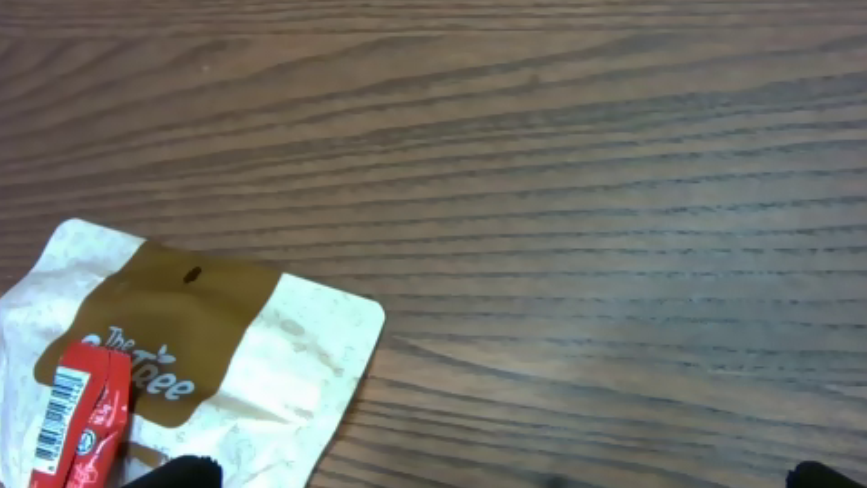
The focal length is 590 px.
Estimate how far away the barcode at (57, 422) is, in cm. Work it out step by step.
Physical span ≈ 3.2 cm
Edge pixels: (41, 471), (74, 371)
Span in pixels = √((74 − 41)² + (471 − 371)²) = 105 px
Depth = focal length × physical span / span in pixels = 590 × 3.2 / 105 = 18.0 cm
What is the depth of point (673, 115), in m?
0.205
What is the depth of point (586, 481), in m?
0.187
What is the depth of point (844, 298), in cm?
18.2
